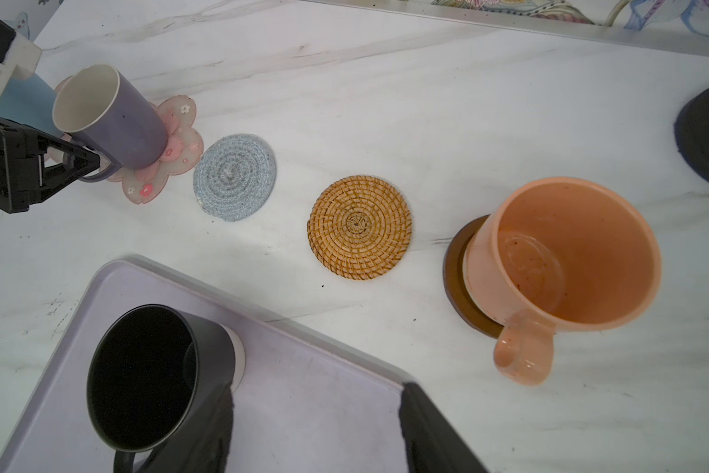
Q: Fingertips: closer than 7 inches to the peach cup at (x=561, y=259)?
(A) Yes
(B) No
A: (B)
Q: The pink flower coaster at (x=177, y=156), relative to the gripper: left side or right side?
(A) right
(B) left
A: (B)
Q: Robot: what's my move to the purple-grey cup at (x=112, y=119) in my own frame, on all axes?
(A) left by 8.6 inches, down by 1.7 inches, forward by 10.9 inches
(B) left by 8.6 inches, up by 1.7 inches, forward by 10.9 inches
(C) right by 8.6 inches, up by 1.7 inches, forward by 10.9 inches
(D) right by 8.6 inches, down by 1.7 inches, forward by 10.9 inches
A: (B)
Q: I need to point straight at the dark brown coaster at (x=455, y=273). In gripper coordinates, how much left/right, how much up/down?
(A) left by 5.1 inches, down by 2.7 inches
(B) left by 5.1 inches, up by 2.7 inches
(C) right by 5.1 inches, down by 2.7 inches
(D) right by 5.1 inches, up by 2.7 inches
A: (C)
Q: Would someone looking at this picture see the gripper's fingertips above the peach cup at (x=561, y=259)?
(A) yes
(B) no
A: (B)
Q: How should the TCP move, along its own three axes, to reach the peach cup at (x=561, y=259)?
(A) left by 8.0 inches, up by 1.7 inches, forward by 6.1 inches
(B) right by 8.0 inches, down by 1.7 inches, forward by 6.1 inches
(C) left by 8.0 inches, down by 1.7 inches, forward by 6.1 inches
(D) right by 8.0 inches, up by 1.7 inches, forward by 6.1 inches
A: (B)
